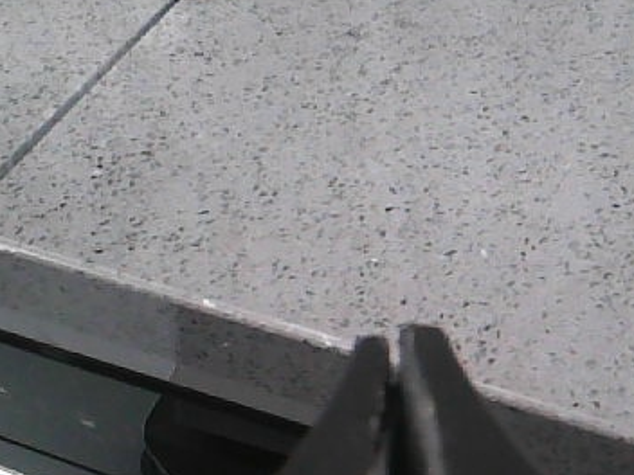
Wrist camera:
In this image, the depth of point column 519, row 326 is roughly 25.7 cm.
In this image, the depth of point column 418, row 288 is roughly 27.0 cm.
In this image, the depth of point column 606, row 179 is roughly 29.3 cm.
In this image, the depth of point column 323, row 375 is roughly 27.3 cm.
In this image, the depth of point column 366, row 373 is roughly 10.2 cm.
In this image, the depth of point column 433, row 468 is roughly 8.3 cm.
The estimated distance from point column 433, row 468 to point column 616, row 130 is 25.1 cm.
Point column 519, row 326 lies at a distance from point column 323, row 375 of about 6.1 cm.
